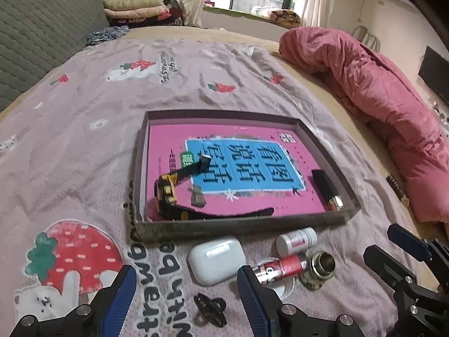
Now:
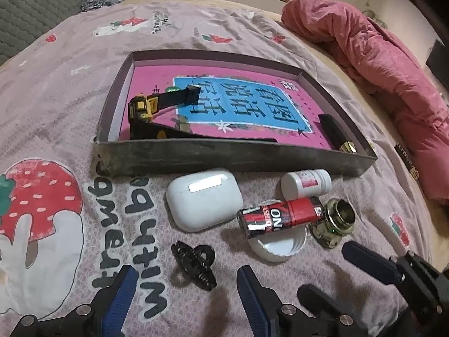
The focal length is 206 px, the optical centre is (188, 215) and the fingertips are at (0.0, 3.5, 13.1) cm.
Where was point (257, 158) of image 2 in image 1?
[257, 225]
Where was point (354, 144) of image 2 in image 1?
[341, 197]
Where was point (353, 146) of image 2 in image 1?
[340, 200]
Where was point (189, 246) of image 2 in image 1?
[207, 297]
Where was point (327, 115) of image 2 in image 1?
[319, 170]
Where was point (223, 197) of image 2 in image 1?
[231, 260]
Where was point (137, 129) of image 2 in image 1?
[164, 208]
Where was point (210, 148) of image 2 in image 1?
[221, 224]
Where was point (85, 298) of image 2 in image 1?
[132, 336]
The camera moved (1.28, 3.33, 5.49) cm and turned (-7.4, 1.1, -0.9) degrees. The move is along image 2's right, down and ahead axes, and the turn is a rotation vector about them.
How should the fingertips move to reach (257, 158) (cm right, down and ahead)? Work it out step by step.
Match in image 1: (257, 225)
Lens distortion: too large to triangulate
Estimated depth ≈ 16.1 cm
Right of the camera ≈ 5.8 cm
Down from the camera ≈ -4.8 cm
Offset = (right, down, depth) − fingertips = (5.8, -4.8, 16.1) − (0.0, 3.5, 13.1) = (5.8, -8.3, 3.0) cm
Would closing now pinch that exact spot? no
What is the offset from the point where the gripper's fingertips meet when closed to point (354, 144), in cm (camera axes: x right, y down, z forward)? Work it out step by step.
Match in image 1: (341, 197)
Lens distortion: too large to triangulate
Estimated depth ≈ 19.7 cm
Right of the camera ≈ 22.5 cm
Down from the camera ≈ -9.6 cm
Offset = (right, down, depth) − fingertips = (22.5, -9.6, 19.7) − (0.0, 3.5, 13.1) = (22.5, -13.1, 6.6) cm
Would closing now pinch that exact spot? no
